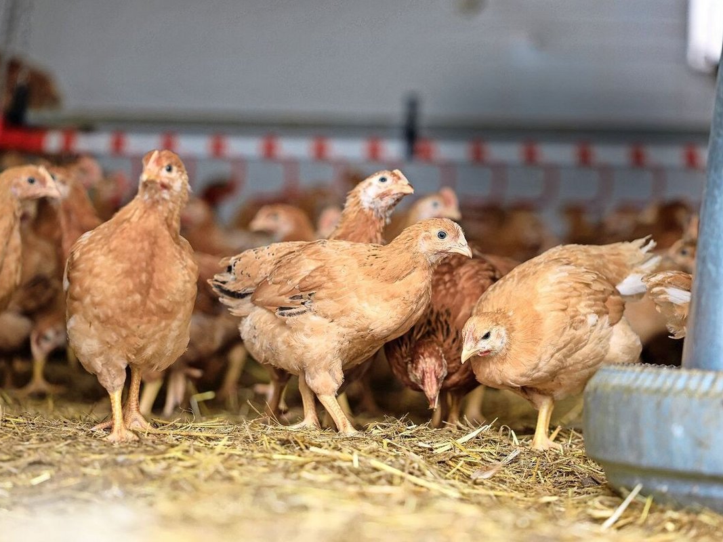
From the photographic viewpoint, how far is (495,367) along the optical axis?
4218 millimetres

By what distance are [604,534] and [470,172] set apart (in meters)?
8.42

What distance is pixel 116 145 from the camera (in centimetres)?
939

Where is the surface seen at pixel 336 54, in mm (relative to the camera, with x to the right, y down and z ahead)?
(-279, -2410, 11182)

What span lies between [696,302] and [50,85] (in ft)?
29.4

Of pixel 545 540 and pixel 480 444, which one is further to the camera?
pixel 480 444

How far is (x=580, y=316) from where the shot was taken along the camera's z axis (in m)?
4.22

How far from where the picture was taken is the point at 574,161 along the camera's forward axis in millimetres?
10223

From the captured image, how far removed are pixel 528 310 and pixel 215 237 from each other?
359cm

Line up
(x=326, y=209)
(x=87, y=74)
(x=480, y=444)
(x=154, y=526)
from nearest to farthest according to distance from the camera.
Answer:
1. (x=154, y=526)
2. (x=480, y=444)
3. (x=326, y=209)
4. (x=87, y=74)

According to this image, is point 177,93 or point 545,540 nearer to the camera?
point 545,540

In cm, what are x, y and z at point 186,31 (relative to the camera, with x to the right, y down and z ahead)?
(-191, -262, 1102)

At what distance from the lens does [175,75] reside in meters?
11.1

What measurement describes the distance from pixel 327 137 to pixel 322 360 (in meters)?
6.65

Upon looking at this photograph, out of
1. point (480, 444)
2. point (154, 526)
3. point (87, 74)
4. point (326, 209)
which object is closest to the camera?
point (154, 526)

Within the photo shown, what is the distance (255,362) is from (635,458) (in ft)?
15.9

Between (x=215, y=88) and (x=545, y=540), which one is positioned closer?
(x=545, y=540)

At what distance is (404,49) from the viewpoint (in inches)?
440

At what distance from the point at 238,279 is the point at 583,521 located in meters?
2.21

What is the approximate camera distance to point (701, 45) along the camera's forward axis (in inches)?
380

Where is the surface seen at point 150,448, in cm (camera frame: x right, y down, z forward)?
(-72, 60, 344)

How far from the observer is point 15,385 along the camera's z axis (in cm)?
625

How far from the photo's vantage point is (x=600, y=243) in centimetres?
748
